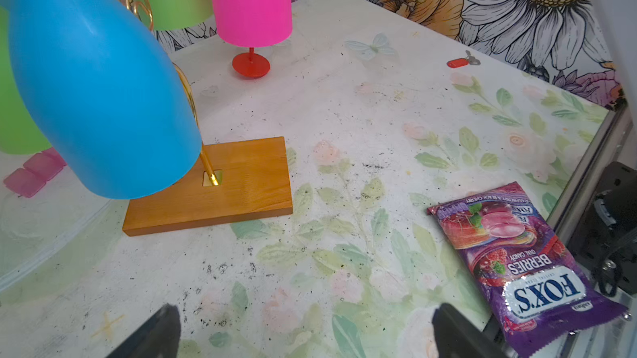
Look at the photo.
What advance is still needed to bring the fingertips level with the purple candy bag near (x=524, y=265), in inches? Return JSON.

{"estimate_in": 6.4}

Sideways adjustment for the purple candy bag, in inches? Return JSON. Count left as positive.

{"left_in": -9.5}

